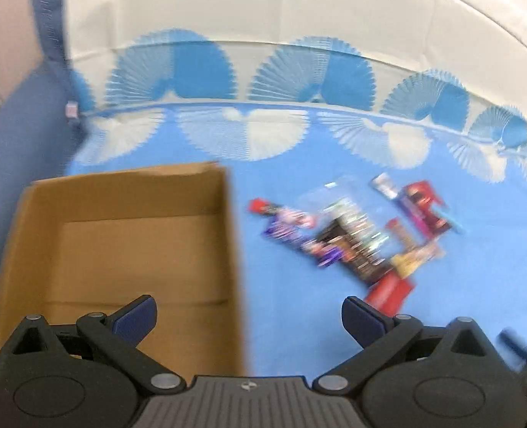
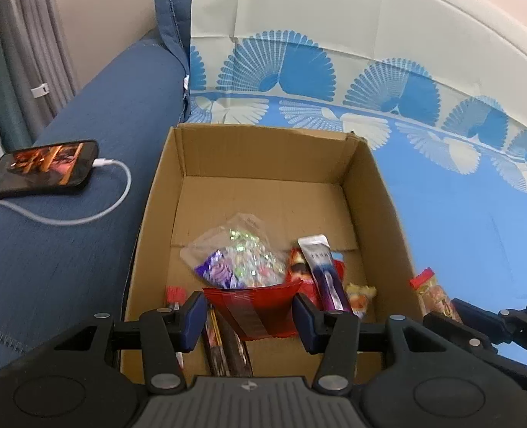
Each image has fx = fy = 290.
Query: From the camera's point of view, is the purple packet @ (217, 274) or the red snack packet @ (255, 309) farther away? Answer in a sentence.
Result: It would be the purple packet.
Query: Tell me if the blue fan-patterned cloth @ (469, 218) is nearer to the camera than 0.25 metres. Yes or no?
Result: No.
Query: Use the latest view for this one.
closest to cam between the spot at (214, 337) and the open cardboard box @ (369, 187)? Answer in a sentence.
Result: The spot at (214, 337) is nearer the lens.
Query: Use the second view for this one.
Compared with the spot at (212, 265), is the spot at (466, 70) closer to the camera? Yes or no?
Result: No.
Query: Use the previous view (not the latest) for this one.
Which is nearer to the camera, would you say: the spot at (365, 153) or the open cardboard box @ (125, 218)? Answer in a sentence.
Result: That's the open cardboard box @ (125, 218).
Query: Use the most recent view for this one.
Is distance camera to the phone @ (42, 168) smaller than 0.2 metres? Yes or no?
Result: No.
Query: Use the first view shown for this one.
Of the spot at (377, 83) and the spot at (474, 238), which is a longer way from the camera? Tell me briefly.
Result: Probably the spot at (377, 83).
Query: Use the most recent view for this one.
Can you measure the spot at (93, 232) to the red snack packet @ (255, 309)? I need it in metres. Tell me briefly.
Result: About 0.199 metres apart.
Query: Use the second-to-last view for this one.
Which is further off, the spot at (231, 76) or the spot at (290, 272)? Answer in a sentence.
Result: My answer is the spot at (231, 76).
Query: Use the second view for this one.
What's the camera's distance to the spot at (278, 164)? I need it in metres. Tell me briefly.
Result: Close to 0.423 metres.
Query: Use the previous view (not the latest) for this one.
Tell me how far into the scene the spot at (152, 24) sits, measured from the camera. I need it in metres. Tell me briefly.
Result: 0.391 metres from the camera.
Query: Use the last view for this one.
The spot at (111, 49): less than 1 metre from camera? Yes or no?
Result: Yes.
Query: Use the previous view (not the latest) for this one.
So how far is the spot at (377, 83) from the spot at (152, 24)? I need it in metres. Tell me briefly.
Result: Somewhere around 0.446 metres.
